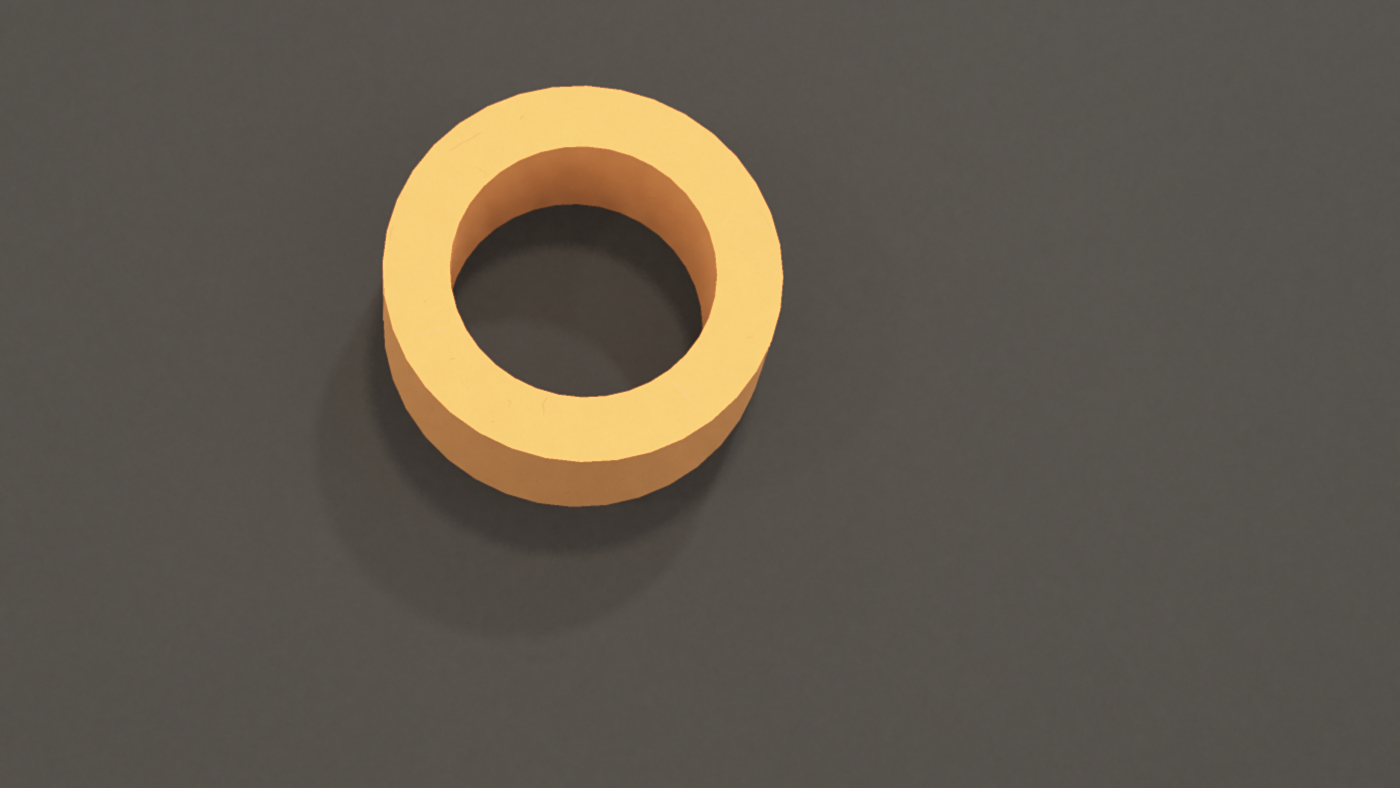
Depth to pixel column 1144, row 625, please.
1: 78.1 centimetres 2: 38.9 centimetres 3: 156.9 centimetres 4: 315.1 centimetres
2: 38.9 centimetres
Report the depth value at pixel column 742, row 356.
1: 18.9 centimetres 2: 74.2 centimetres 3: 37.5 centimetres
3: 37.5 centimetres
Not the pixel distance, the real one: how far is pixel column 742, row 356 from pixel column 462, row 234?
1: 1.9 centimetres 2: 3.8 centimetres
2: 3.8 centimetres
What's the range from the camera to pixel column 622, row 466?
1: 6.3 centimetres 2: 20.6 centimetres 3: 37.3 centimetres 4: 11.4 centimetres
3: 37.3 centimetres
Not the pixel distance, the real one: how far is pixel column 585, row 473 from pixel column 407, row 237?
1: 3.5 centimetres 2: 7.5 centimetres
1: 3.5 centimetres
